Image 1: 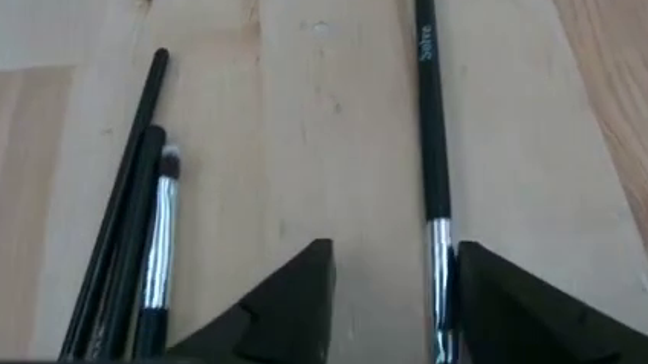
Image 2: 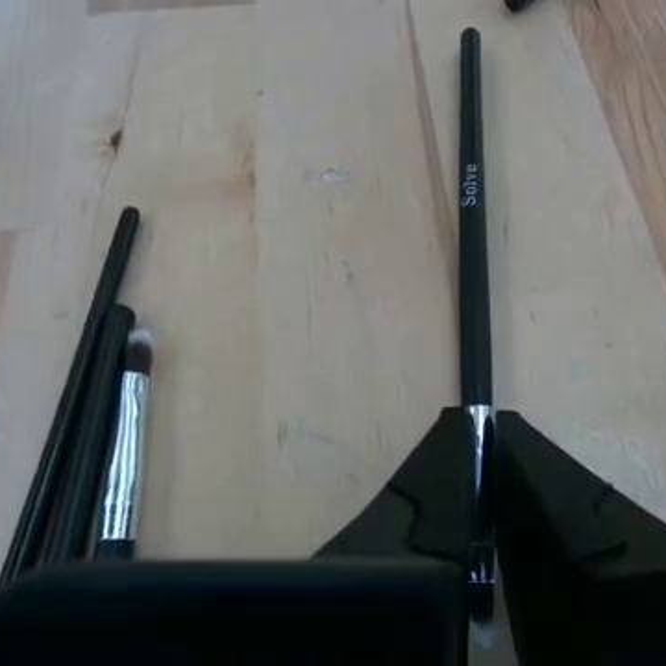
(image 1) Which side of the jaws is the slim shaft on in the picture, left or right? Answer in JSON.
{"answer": "left"}
